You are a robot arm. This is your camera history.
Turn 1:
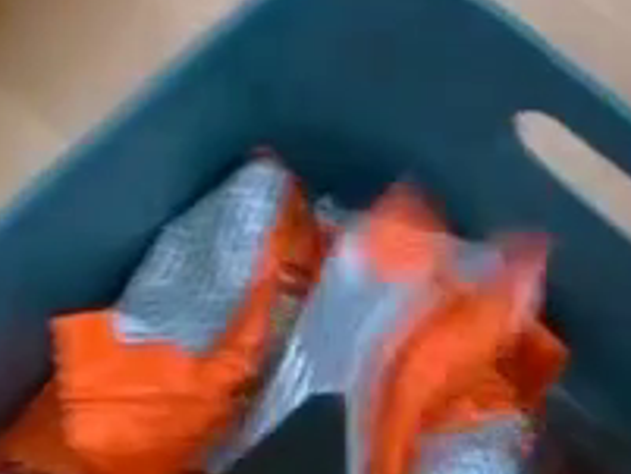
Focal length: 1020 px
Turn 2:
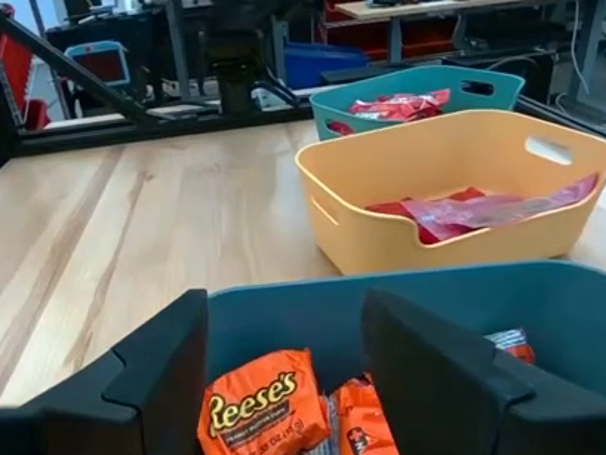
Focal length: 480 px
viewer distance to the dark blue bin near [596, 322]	23.3 cm
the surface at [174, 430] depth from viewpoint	7.3 cm
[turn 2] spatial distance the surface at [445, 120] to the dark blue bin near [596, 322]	24.8 cm
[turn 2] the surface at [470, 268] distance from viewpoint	24.2 cm
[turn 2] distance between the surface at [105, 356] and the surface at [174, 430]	1.6 cm
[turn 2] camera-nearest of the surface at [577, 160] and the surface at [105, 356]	the surface at [105, 356]
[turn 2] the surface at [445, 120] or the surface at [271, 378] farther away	the surface at [445, 120]
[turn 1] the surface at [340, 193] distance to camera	23.2 cm
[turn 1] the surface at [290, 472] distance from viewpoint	8.3 cm
